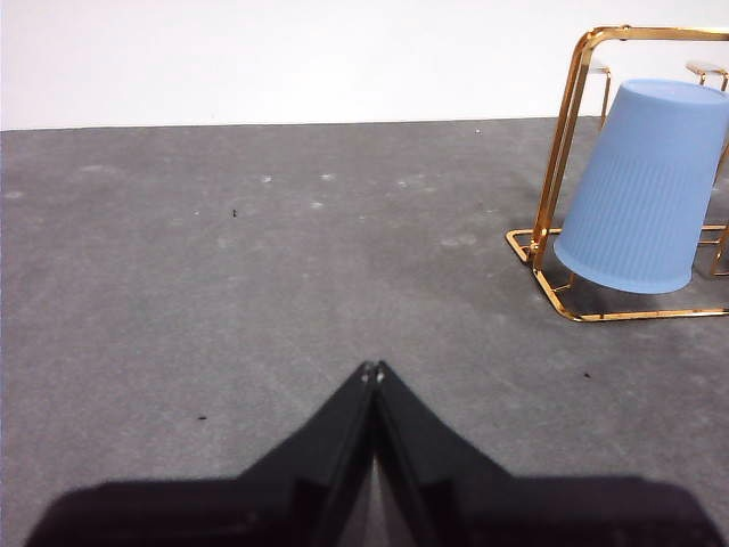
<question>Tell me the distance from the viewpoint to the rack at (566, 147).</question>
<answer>0.355 meters</answer>
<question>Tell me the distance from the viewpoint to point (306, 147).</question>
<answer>0.628 meters</answer>
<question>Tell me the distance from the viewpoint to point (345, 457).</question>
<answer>0.086 meters</answer>
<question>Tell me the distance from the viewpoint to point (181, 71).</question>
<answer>0.654 meters</answer>
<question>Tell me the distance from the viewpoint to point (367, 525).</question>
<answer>0.219 meters</answer>
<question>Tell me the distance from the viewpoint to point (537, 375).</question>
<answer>0.307 meters</answer>
